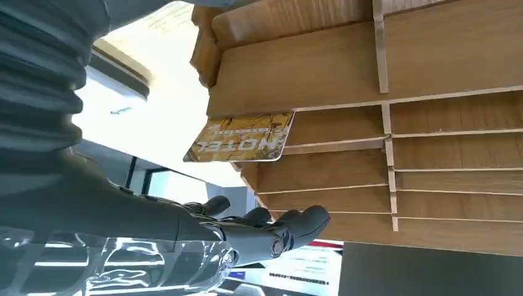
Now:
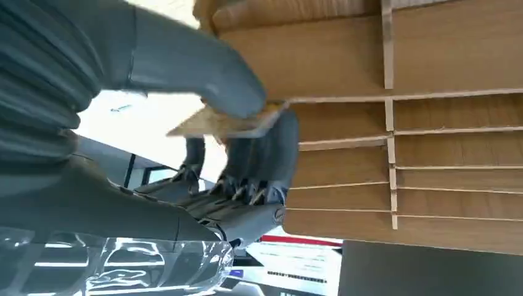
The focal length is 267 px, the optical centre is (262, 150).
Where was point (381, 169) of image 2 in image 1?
[380, 172]
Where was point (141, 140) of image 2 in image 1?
[142, 142]
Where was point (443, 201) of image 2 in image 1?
[443, 203]
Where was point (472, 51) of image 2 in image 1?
[469, 53]
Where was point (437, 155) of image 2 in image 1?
[436, 157]
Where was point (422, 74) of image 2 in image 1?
[419, 77]
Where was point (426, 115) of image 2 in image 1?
[424, 117]
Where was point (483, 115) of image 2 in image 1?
[481, 116]
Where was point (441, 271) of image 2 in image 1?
[442, 273]
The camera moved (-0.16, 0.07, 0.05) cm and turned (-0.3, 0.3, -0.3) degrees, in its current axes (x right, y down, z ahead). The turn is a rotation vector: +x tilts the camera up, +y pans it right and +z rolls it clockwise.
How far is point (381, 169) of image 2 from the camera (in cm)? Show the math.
Match in image 1: (380, 172)
Lens distortion: small
With the camera's turn undone = (380, 172) rotated by (0.3, -0.3, 0.3) degrees = (378, 171)
Disparity in x = 378 - 381 = -3 px, too small to triangulate
Estimated depth ~ 17.0 cm
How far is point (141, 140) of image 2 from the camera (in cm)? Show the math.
Match in image 1: (142, 142)
Lens distortion: small
With the camera's turn undone = (142, 142) rotated by (0.3, -0.3, 0.3) degrees = (140, 140)
Disparity in x = 140 - 141 = -1 px, too small to triangulate
Estimated depth ~ 45.5 cm
